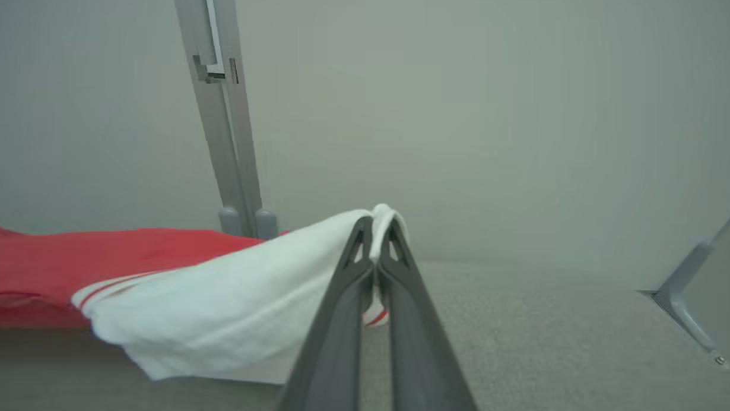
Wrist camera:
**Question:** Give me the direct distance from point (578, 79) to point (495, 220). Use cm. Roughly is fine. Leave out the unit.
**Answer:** 27

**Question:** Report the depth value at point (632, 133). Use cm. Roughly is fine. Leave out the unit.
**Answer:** 47

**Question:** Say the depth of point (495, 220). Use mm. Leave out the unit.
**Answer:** 574

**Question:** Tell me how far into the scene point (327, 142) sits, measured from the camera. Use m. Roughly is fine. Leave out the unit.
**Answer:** 0.49

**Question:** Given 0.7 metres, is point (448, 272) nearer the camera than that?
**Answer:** Yes

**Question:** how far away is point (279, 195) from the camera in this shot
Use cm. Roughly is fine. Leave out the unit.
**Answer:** 55

